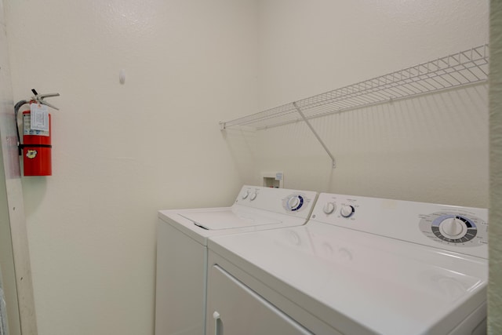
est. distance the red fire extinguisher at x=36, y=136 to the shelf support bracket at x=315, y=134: 1.19 m
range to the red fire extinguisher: 1.11 m
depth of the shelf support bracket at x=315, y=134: 1.35 m
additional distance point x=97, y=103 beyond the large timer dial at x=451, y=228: 0.48 m
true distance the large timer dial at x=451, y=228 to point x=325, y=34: 1.05 m
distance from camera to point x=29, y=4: 1.18 m
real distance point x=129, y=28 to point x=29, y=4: 0.40 m
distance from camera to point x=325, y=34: 1.41 m
